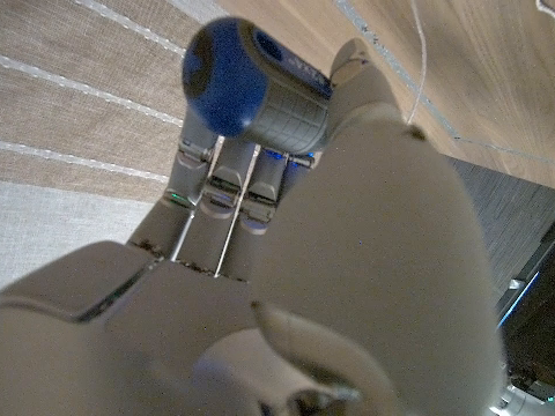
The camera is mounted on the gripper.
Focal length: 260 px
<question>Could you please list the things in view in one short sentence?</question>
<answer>A grey robotic hand, a blue and grey rounded object, a striped woven-looking surface, a wood-grain surface and a thin pale cord are in view.</answer>
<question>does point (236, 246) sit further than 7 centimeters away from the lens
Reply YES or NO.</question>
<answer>YES</answer>
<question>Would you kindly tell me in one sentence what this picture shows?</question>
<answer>A close-up view from the wrist shows a grey robotic hand gripping a rounded blue and grey object, with striped fabric-like and wood-grain surfaces behind it.</answer>
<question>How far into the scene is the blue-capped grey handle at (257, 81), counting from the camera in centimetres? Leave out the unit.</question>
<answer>8</answer>
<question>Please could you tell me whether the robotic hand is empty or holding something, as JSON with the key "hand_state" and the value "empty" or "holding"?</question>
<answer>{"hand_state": "holding"}</answer>
